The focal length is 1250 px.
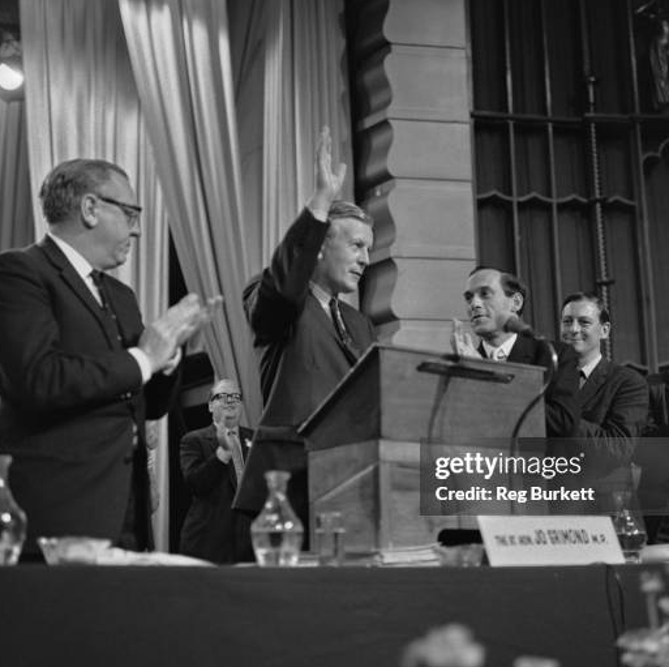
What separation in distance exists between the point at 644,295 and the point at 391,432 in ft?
14.0

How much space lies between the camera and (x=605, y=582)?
2.26 meters

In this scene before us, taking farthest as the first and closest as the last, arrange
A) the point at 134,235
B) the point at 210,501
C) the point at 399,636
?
1. the point at 210,501
2. the point at 134,235
3. the point at 399,636

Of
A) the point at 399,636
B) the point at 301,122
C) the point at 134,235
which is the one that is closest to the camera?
the point at 399,636

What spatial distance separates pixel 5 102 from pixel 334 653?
484cm

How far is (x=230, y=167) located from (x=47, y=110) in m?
0.90

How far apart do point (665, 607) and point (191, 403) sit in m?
5.70

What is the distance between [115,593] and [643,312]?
496cm

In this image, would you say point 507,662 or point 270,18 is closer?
point 507,662

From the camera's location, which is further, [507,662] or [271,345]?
[271,345]

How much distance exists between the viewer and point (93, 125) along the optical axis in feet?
19.6

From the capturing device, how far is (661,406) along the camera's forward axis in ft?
15.0

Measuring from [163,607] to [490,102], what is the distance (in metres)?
5.01

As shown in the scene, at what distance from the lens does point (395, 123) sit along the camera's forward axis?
6.08 metres

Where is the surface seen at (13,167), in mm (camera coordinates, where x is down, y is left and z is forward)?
(-820, 1589, 6196)

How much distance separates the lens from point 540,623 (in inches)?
85.9

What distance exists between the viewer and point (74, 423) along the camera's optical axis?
2.46 metres

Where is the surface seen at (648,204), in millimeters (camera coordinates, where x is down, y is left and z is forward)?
(-696, -1695, 6706)

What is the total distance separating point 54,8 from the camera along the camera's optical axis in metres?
6.01

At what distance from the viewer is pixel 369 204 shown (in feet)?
20.3

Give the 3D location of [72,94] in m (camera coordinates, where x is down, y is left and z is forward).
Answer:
(-1.14, 1.25, 5.97)

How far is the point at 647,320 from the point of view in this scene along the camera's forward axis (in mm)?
6401

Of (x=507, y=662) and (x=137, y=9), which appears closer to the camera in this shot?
(x=507, y=662)
